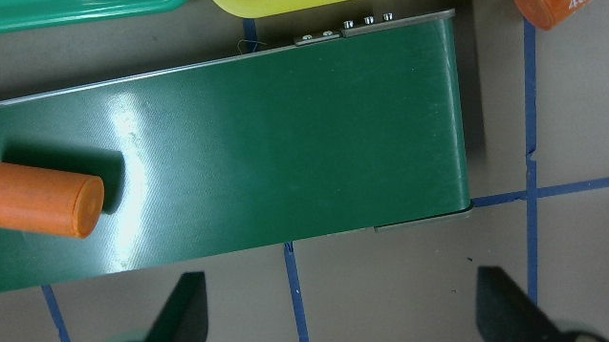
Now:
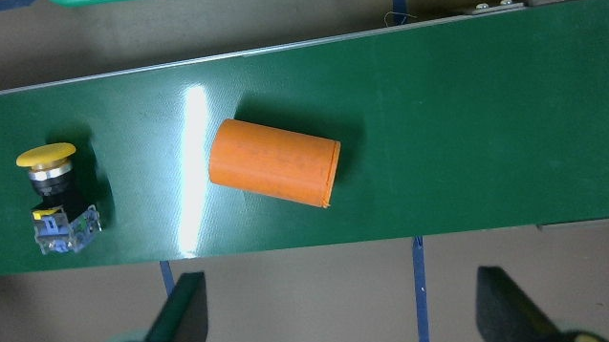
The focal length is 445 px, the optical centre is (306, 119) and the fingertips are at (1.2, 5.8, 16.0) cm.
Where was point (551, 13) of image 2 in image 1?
[361, 43]
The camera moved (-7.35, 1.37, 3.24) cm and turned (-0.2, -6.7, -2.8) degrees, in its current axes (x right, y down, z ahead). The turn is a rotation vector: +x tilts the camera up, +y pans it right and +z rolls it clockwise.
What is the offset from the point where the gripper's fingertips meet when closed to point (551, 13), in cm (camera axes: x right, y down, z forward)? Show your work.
Match in image 1: (361, 43)
Lens distortion: small
With the camera's turn undone = (361, 43) rotated by (0.2, 6.7, 2.8) degrees = (419, 44)
Shift in x = 419 - 551 = -132 px
Pixels from centre = 419 - 306 = 113 px
Depth = (focal length * move right - pixels from centre * move ahead) / shift = (445 * (-7.35) - 113 * 3.24) / (-132) = (-3270.75 - 366.12) / (-132) = -3636.87 / (-132) = 27.6 cm
Right of the camera = (x - centre x) * depth / focal length = (551 - 306) * 27.6 / 445 = 15.2 cm
Down from the camera = (y - centre y) * depth / focal length = (13 - 119) * 27.6 / 445 = -6.6 cm
From the fingertips = (right, down, depth) - fingertips = (15.2, -6.6, 27.6) - (1.2, 5.8, 16.0) = (14.0, -12.4, 11.6) cm
Between the fingers? no
